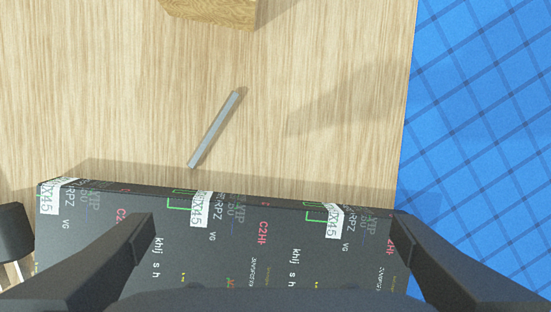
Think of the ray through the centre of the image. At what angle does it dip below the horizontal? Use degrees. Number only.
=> 81
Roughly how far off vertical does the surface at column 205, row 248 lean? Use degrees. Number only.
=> 90
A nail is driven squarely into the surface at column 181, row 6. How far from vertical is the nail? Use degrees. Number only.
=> 90
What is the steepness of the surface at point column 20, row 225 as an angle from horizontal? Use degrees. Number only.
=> 90
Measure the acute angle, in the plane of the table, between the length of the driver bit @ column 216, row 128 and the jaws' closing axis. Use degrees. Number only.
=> 58
